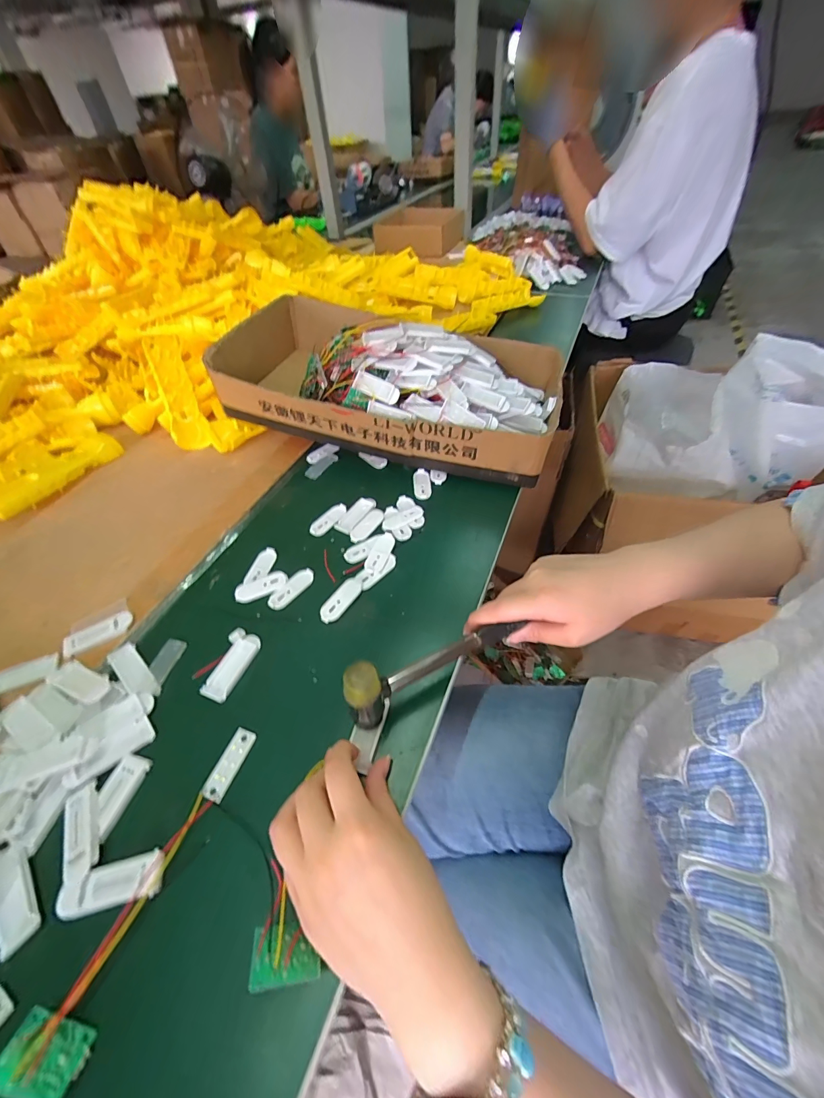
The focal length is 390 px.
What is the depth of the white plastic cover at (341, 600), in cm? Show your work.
Edges: (359, 578), (321, 621)
Real span ≈ 5.5 cm
Span in pixels = √((359 - 321)² + (621 - 578)²) = 57 px
Distance from the camera = focal length · real span / span in pixels = 390 · 5.5 / 57 = 37.6 cm
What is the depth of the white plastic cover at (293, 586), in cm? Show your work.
Edges: (270, 608), (312, 570)
Real span ≈ 5.5 cm
Span in pixels = √((312 - 270)² + (608 - 570)²) = 57 px
Distance from the camera = focal length · real span / span in pixels = 390 · 5.5 / 57 = 37.6 cm
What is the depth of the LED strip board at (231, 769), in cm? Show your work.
Edges: (249, 730), (208, 801)
Real span ≈ 6.0 cm
Span in pixels = √((249 - 208)² + (801 - 730)²) = 82 px
Distance from the camera = focal length · real span / span in pixels = 390 · 6.0 / 82 = 28.5 cm
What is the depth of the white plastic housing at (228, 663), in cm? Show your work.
Edges: (249, 634), (212, 701)
Real span ≈ 6.6 cm
Span in pixels = √((249 - 212)² + (701 - 634)²) = 77 px
Distance from the camera = focal length · real span / span in pixels = 390 · 6.6 / 77 = 33.4 cm
